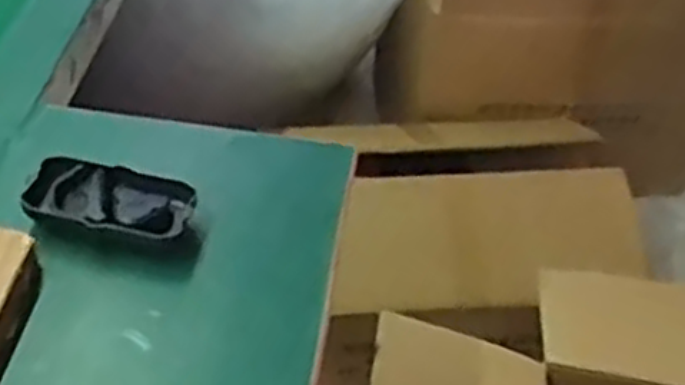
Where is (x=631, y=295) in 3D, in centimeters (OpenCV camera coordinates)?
(34.8, 12.3, 121.9)

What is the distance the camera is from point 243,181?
2.210ft

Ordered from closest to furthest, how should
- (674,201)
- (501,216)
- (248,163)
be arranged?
(248,163) < (501,216) < (674,201)

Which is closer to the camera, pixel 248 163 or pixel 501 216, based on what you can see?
pixel 248 163

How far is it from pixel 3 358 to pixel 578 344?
33.94 inches

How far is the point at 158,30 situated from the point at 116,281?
89.9cm

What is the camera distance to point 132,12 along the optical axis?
4.649ft

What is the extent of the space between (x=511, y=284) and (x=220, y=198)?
1.003m

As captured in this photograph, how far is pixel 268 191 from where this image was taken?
0.677m

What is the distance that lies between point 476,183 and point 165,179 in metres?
0.874

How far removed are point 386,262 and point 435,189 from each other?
14.5 centimetres

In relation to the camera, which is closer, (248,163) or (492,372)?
(248,163)

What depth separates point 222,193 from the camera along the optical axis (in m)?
0.658

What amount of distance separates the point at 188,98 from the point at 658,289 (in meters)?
0.762

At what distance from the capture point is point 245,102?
1.591 meters

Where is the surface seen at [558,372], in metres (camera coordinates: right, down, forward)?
(0.221, 0.184, 1.035)

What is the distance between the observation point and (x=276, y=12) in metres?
1.443

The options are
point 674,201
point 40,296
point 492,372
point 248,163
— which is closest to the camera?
point 40,296

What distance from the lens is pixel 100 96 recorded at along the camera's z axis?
148.7cm

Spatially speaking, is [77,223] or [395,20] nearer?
[77,223]

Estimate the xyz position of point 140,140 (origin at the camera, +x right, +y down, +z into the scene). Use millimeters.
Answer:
(-144, -37, 681)

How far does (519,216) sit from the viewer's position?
4.953ft

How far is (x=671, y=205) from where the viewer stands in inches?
77.47
